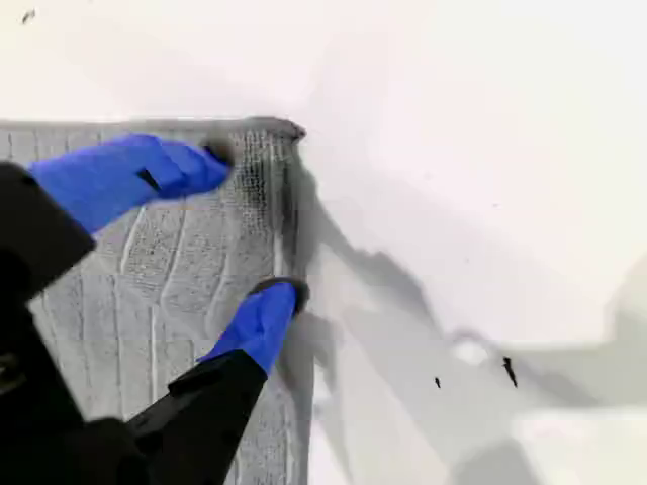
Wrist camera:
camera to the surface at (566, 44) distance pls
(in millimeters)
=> 99 mm
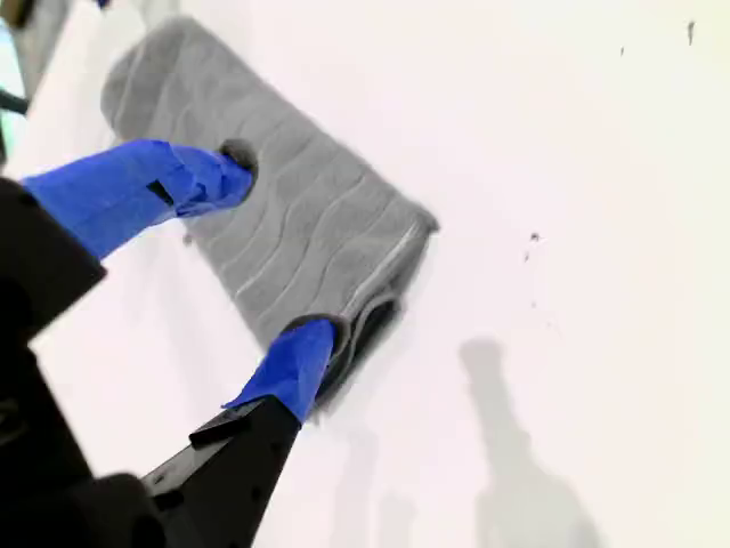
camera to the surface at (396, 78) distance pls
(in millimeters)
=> 273 mm
